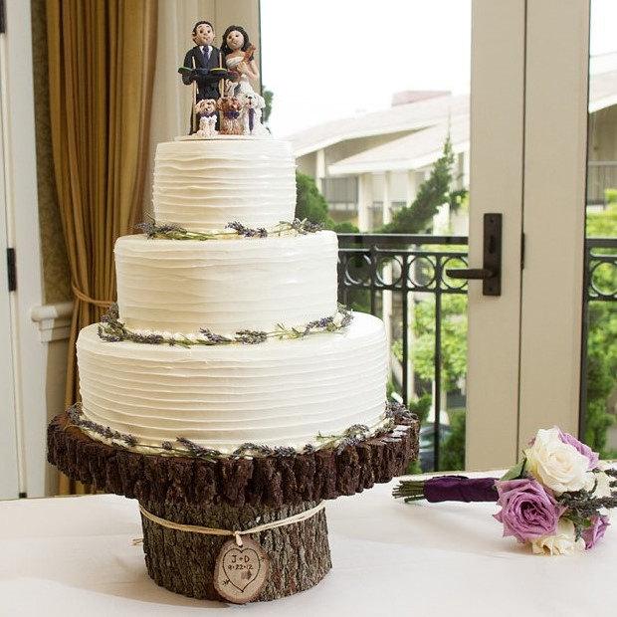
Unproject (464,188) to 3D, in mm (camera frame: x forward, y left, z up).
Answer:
(2660, -429, 331)

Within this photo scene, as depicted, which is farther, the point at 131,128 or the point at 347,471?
the point at 131,128

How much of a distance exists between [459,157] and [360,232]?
35 cm

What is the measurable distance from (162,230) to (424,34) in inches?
63.3

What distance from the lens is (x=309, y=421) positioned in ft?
3.84

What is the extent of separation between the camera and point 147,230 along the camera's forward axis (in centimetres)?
130

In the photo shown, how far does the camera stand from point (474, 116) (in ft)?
8.54

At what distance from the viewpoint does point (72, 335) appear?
9.52 feet

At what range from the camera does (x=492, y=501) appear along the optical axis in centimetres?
156

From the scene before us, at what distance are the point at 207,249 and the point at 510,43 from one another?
1608 mm

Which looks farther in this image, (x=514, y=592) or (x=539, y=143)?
(x=539, y=143)

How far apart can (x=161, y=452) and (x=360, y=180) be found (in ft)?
5.80

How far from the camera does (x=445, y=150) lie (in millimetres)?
2691

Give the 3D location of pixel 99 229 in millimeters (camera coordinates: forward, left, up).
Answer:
(2875, 624, 236)

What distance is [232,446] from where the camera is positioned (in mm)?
1144

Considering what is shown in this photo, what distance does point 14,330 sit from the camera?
2.78 m

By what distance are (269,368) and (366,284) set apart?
66.3 inches

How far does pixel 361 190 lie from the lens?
2803mm

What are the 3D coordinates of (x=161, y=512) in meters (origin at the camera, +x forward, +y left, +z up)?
(1.26, 0.19, -0.27)

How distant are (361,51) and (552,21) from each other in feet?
1.80

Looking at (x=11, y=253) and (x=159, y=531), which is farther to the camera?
(x=11, y=253)
